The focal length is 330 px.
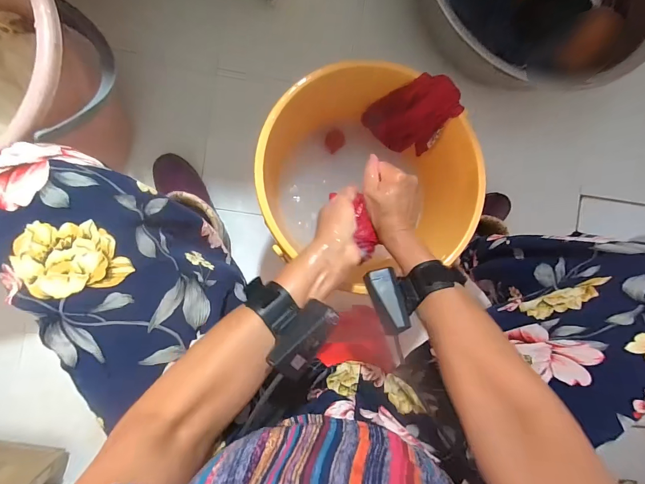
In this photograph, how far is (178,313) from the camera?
0.311 metres

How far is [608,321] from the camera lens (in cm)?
33.8

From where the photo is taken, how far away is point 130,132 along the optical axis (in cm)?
68.7

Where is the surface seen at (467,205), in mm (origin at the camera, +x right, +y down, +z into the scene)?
(213, -54, 490)

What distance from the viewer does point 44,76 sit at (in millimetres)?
376

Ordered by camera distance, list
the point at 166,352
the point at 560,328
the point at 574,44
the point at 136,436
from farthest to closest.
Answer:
the point at 574,44 > the point at 560,328 > the point at 166,352 > the point at 136,436

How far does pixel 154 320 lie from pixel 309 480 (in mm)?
180

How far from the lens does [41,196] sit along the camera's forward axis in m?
0.246

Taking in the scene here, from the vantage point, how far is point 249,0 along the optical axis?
713mm

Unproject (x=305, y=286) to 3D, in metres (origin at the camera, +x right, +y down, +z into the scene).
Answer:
(-0.018, 0.045, 0.339)

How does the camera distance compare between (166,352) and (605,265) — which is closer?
(166,352)

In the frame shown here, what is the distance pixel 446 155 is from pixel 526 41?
468mm

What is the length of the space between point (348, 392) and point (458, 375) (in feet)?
0.604

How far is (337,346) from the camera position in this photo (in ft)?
1.719

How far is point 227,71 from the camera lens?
0.717 metres

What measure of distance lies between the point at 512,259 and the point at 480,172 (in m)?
0.151

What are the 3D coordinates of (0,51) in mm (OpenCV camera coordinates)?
(-486, -288, 502)

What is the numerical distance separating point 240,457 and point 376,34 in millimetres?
833

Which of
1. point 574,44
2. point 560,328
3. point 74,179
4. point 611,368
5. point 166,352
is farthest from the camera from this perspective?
point 574,44

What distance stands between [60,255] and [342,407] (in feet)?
0.979

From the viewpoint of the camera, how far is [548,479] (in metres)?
0.215

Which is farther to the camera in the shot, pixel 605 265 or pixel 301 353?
pixel 605 265

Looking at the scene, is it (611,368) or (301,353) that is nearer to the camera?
(301,353)
